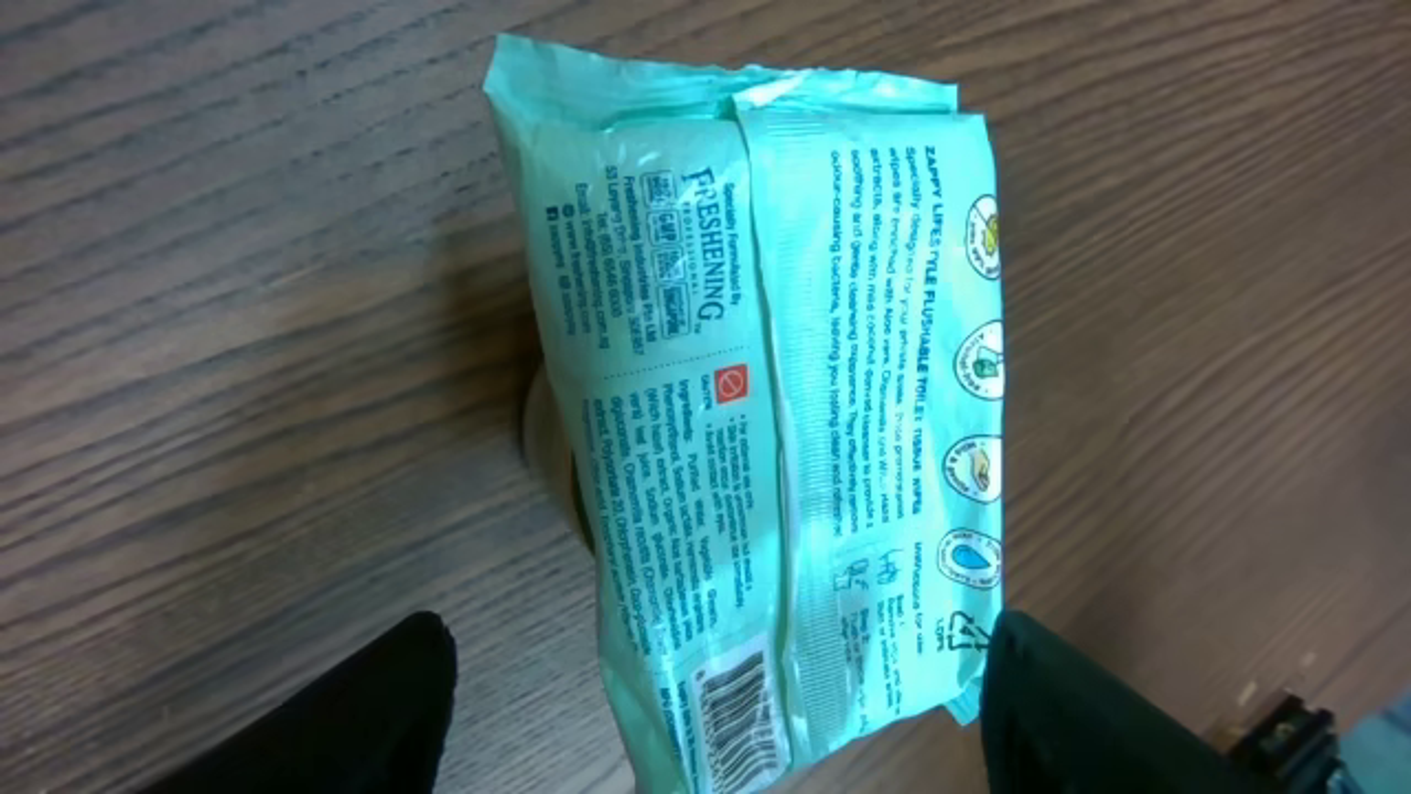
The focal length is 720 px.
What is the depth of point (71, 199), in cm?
15.2
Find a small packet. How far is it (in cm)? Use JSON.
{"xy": [761, 228], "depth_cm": 9.6}
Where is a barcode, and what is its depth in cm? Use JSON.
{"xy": [737, 704], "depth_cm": 11.7}
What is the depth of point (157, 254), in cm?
15.9
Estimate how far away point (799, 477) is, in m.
0.11
